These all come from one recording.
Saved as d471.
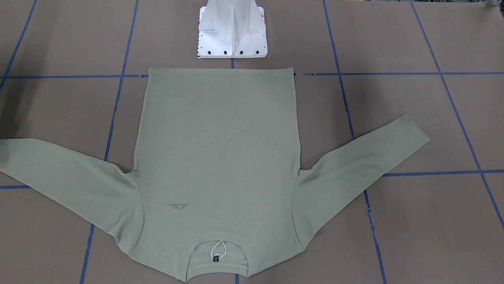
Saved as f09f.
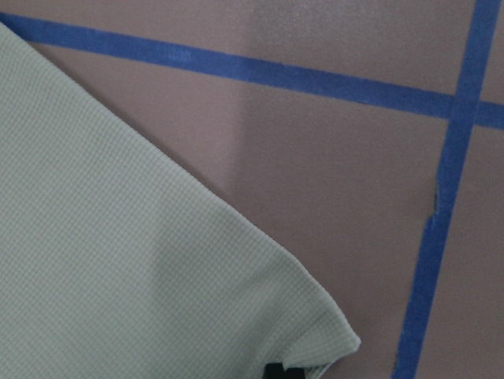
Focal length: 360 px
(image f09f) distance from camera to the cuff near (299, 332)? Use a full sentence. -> Along the camera's viewing axis, the cuff near (299, 332) is 0.148 m out.
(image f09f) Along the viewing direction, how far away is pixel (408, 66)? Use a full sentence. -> The scene depth at pixel (408, 66) is 0.151 m.
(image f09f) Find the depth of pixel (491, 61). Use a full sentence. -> From the lens, pixel (491, 61) is about 0.149 m away.
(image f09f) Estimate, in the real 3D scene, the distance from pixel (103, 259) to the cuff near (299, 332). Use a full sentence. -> Between pixel (103, 259) and the cuff near (299, 332), the distance is 0.088 m.
